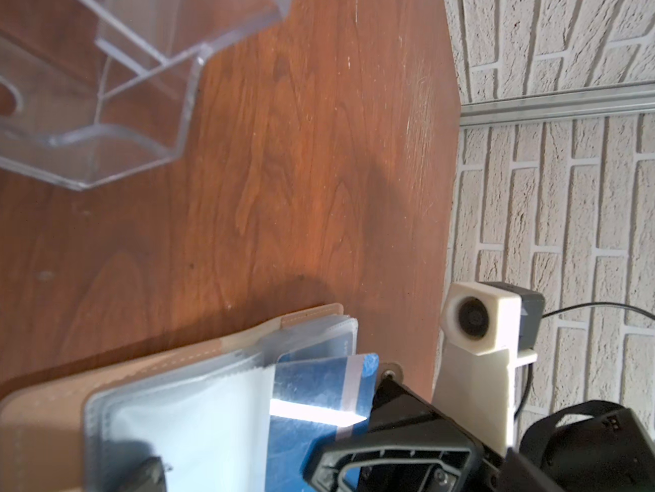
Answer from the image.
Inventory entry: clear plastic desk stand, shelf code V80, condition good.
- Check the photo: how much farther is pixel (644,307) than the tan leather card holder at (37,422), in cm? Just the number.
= 45.6
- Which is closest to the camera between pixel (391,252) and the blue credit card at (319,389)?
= blue credit card at (319,389)
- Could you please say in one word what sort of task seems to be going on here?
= Organizing
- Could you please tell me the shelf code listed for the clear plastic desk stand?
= V80
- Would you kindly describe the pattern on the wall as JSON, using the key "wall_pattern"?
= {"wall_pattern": "brick"}
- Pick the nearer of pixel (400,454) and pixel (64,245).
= pixel (64,245)
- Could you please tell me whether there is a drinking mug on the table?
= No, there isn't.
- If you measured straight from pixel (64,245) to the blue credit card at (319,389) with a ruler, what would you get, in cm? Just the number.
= 10.1
